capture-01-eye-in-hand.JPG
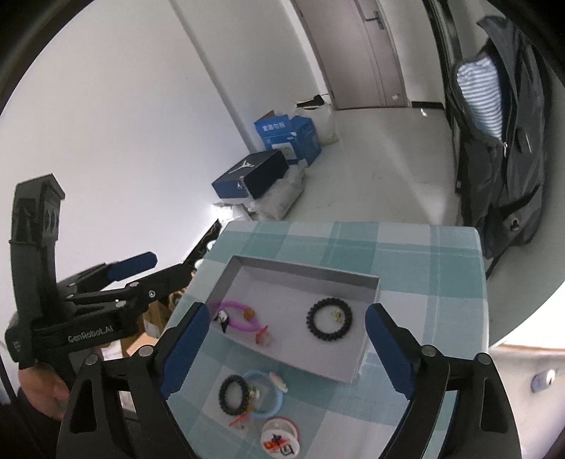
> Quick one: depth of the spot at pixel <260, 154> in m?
1.159 m
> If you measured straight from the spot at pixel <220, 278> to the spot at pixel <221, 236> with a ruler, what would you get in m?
0.176 m
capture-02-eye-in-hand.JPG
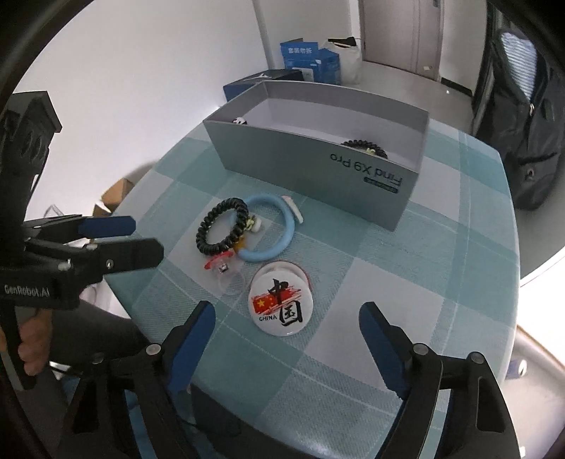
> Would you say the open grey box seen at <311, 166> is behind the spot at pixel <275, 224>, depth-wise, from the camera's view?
Nope
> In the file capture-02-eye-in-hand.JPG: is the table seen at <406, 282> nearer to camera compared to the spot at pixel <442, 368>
Nope
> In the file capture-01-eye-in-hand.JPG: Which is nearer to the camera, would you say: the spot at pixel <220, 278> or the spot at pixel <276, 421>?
The spot at pixel <276, 421>
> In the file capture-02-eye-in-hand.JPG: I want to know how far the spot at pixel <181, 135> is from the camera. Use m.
0.849 m
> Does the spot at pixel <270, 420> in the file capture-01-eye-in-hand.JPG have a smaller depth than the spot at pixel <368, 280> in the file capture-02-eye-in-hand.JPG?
Nope
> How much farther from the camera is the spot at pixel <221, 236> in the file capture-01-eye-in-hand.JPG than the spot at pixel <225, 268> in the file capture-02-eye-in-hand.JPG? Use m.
0.268 m
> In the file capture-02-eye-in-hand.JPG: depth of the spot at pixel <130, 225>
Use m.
0.163 m
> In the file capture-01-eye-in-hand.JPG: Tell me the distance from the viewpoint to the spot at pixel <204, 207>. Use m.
1.084 m
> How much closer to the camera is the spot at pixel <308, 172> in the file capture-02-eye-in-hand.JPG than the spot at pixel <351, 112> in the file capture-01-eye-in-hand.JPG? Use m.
1.725 m
